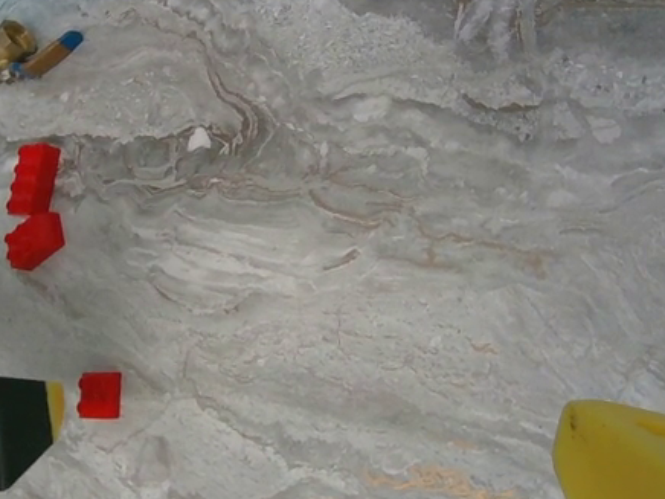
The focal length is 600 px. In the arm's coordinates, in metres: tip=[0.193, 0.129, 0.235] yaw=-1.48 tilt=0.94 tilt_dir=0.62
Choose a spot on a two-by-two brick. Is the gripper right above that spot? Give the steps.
Two-by-two brick: pixel (99, 394)
Spot straight below the gripper: (547, 413)
Error right in the picture ≈ -0.284 m
Error up in the picture ≈ 0.018 m
Picture right, in the arm's axes = (cos(yaw), sin(yaw)) = (cos(-1.48), sin(-1.48)) = (0.091, -0.996)
Picture up, in the arm's axes = (-sin(yaw), cos(yaw)) = (0.996, 0.091)
Move = error right · picture right + error up · picture up = -0.284 · (0.091, -0.996) + 0.018 · (0.996, 0.091) = (-0.008, 0.285) m
New position = tip + move = (0.193, 0.129) + (-0.008, 0.285) = (0.185, 0.414) m
Distance to move = √((-0.008)² + 0.285²) = 0.285 m
Lined up (within 0.02 m)? 0.285 ≥ 0.02, so no
